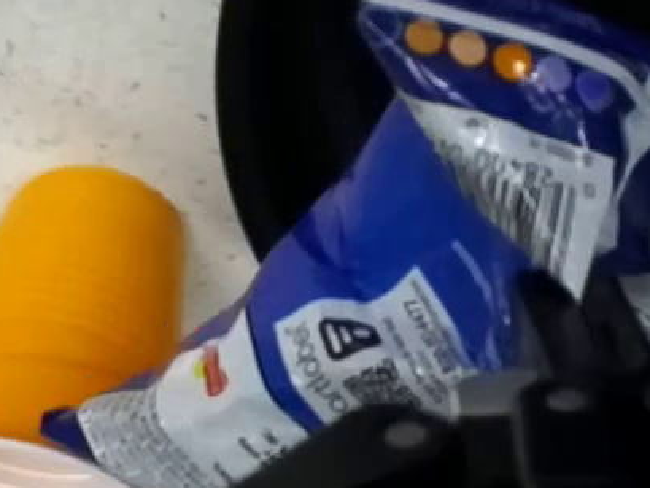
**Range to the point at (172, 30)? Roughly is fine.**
Around 32 cm.

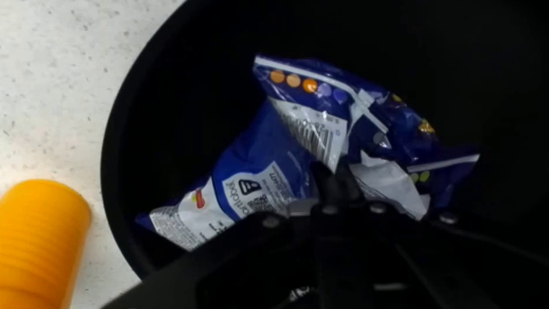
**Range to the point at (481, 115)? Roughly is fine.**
Around 26 cm.

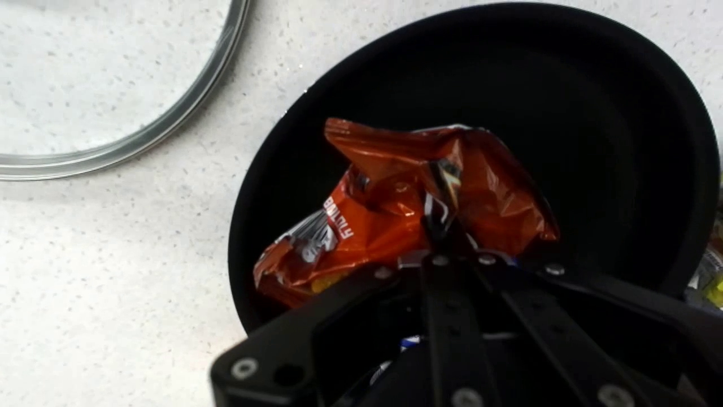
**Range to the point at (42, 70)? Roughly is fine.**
Around 22 cm.

